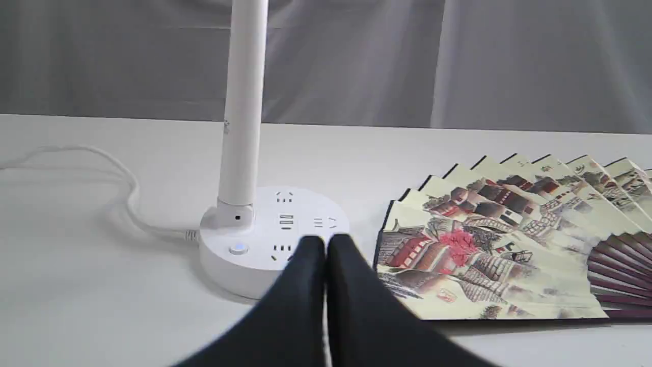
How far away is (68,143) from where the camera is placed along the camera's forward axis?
65.2cm

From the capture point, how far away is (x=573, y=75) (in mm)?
1336

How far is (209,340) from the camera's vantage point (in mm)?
354

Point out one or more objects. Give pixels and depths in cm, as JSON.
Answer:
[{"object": "white table", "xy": [76, 286], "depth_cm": 40.0}, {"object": "folding fan", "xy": [489, 244], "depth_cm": 47.4}, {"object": "lamp", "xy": [244, 102], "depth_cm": 38.2}]

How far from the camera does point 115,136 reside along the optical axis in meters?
0.682

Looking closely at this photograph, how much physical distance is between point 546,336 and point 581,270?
0.108 meters

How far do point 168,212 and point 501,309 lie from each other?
1.145 feet

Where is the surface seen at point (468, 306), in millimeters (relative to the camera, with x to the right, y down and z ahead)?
(125, 126, 388)

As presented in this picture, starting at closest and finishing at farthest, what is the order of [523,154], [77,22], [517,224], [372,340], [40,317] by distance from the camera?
[372,340]
[40,317]
[517,224]
[523,154]
[77,22]

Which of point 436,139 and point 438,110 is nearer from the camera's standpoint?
point 436,139

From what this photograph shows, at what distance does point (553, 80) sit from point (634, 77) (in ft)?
0.785

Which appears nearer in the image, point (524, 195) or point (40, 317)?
point (40, 317)

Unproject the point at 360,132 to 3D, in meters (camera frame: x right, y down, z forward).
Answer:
(0.066, -0.040, 0.747)

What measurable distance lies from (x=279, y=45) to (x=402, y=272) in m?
0.923

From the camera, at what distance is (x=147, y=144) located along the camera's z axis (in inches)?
26.22

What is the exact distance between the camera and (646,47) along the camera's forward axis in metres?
1.317

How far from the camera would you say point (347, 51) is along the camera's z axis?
4.165ft

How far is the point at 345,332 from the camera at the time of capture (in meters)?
0.075
